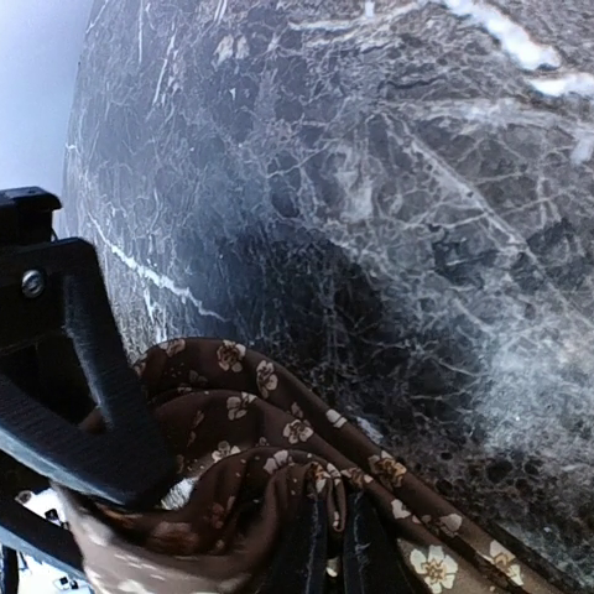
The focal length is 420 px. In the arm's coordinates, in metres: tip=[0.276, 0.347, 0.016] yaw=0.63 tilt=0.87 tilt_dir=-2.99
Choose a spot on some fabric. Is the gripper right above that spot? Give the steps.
Fabric: at (284, 483)
Spot straight below the gripper: (335, 512)
Gap right in the picture ≈ -0.001 m
Gap up in the picture ≈ 0.013 m
Picture right, in the arm's axes = (cos(yaw), sin(yaw)) = (cos(0.63), sin(0.63)) = (0.808, 0.589)
Picture up, in the arm's axes = (-sin(yaw), cos(yaw)) = (-0.589, 0.808)
Move = gap right * picture right + gap up * picture up = -0.001 * (0.808, 0.589) + 0.013 * (-0.589, 0.808) = (-0.008, 0.010) m
Goal = tip + move = (0.276, 0.347) + (-0.008, 0.010) = (0.268, 0.357) m
Distance to move = sqrt((-0.008)^2 + 0.010^2) = 0.013 m
Lined up (within 0.02 m)? 0.013 < 0.02, so yes
